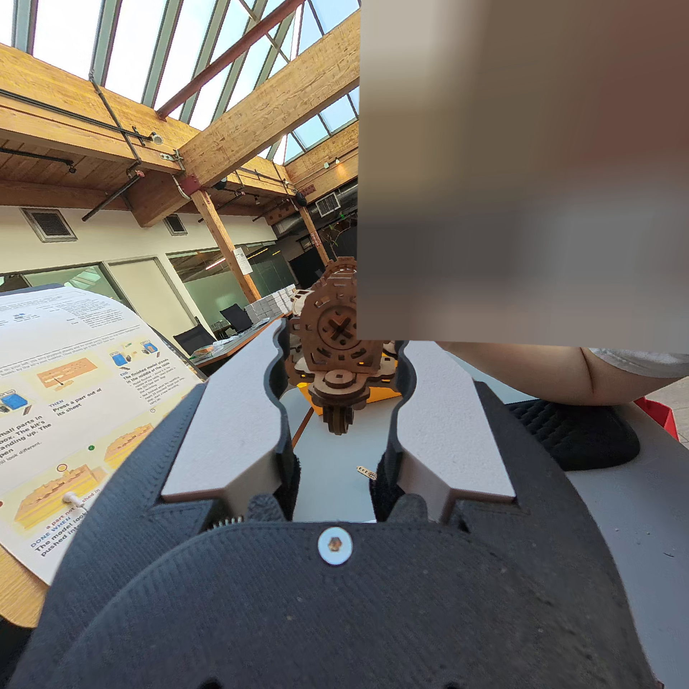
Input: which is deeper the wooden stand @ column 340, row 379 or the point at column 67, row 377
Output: point at column 67, row 377
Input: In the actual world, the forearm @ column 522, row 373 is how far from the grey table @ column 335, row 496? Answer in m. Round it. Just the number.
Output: 0.33
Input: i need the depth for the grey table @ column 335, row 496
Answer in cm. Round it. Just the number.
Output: 46
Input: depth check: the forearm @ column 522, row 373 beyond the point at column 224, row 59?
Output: no
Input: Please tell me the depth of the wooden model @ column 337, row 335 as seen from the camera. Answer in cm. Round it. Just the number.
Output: 14
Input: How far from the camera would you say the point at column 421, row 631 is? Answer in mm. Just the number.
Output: 41
